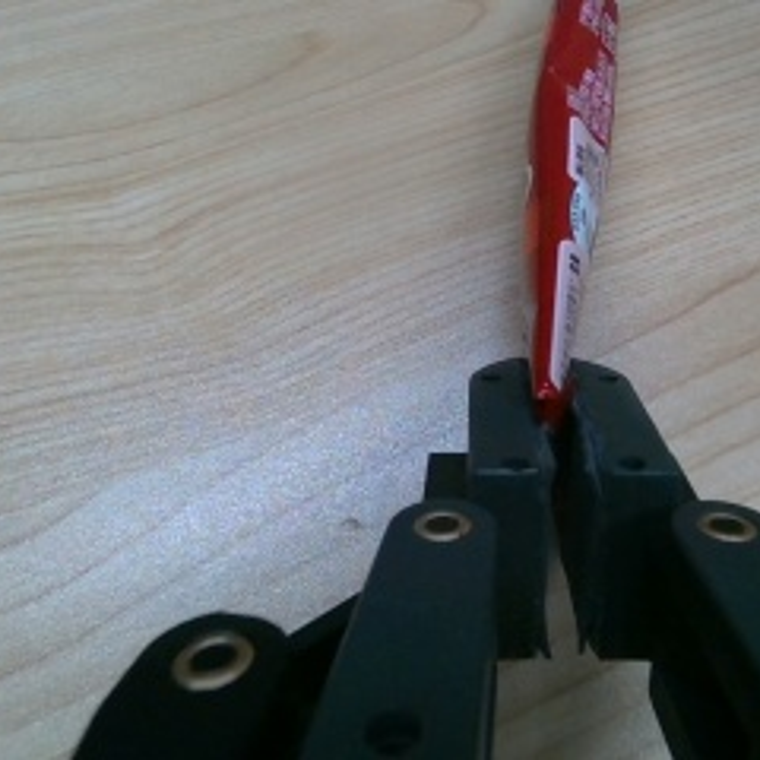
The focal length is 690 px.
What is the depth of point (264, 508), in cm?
11.0
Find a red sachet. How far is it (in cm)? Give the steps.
Pixel: (571, 175)
Edge pixels: (531, 204), (600, 212)
Size in pixels = sqrt((600 - 531)^2 + (212 - 204)^2) = 69 px
Physical size ≈ 1.0 cm
Distance from the camera = focal length * physical size / size in pixels = 690 * 1.0 / 69 = 10.0 cm
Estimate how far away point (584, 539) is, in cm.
8.0
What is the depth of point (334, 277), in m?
0.131
